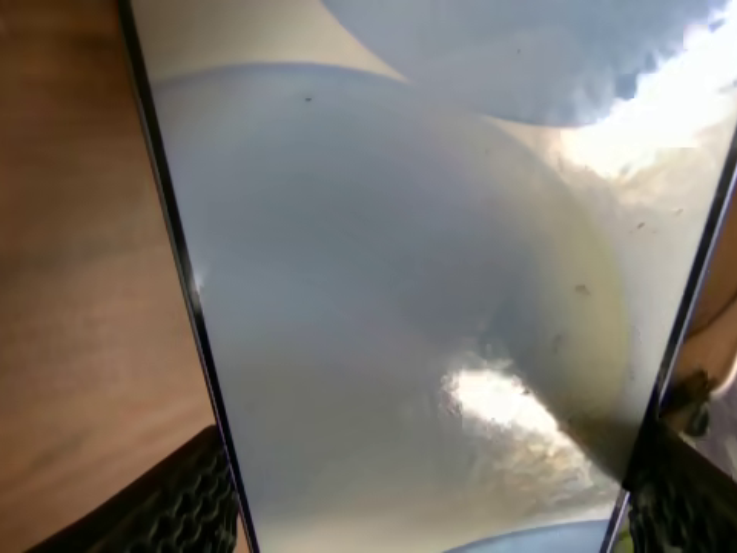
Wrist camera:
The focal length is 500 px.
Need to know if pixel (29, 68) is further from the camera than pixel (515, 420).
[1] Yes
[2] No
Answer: [1]
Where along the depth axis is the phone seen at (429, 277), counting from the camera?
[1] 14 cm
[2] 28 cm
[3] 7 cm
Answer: [3]
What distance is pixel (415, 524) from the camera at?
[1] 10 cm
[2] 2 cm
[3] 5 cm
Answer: [1]
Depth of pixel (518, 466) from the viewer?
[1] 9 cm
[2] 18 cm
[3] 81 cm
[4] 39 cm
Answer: [1]
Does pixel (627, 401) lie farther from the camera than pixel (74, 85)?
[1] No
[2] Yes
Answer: [1]
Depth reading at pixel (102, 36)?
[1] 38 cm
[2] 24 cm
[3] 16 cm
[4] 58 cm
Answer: [3]
